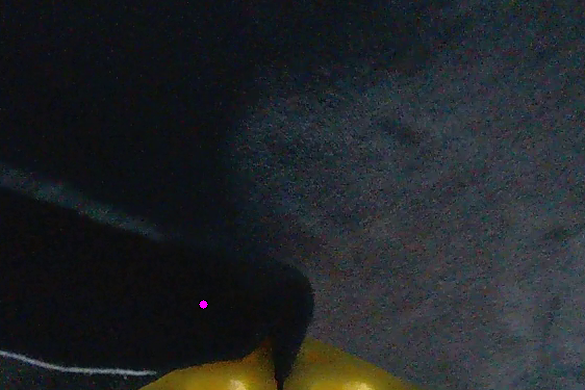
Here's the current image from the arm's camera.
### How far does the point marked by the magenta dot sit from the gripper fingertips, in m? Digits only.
0.035

